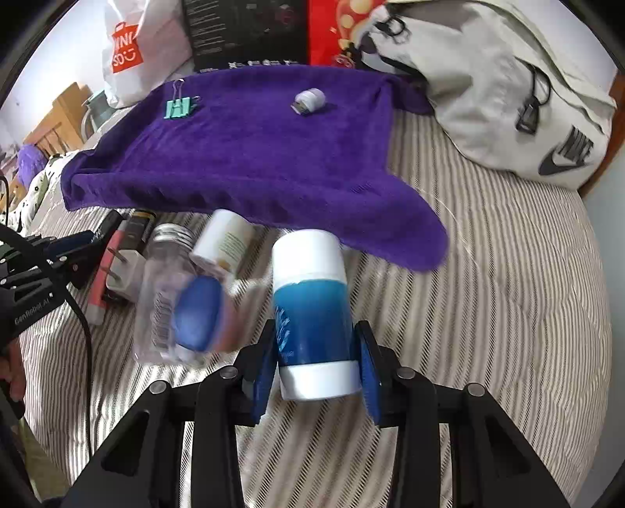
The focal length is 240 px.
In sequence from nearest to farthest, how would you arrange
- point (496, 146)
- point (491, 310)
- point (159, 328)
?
point (159, 328), point (491, 310), point (496, 146)

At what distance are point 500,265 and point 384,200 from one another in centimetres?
11.1

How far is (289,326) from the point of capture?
97 mm

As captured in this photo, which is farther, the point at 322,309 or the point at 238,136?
the point at 238,136

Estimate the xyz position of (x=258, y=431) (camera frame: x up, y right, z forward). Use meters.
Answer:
(-0.087, -0.031, 0.101)

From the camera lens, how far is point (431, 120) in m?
0.22

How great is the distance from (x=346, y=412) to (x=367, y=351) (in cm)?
4.4

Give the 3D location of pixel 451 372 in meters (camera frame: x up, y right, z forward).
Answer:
(-0.061, 0.077, 0.112)

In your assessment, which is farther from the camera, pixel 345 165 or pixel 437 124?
pixel 437 124

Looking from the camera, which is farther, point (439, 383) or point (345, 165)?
point (345, 165)

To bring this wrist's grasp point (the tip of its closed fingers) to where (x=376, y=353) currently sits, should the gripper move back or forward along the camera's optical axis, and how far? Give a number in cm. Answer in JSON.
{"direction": "back", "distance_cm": 4.2}

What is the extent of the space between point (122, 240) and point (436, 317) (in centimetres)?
22.9

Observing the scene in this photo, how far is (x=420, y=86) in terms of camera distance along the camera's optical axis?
19.5 centimetres

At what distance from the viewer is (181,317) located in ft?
0.31

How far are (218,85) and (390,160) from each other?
250 millimetres

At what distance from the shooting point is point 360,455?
0.313 feet

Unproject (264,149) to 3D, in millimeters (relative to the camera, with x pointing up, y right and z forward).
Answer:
(97, -45, 182)

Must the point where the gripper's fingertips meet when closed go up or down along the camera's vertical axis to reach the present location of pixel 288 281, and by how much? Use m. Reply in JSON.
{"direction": "up", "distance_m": 0.030}

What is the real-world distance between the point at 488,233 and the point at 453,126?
11.5 cm

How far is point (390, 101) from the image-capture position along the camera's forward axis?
0.17 meters

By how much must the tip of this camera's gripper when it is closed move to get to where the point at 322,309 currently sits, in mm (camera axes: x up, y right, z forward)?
(19, 1, -33)

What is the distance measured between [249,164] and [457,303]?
18.2 centimetres

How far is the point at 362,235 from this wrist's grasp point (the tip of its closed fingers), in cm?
5.9

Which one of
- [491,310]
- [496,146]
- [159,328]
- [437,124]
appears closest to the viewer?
[159,328]

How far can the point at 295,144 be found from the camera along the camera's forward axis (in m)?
0.18

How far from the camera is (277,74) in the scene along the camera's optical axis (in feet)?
0.71

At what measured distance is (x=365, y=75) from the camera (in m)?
0.20
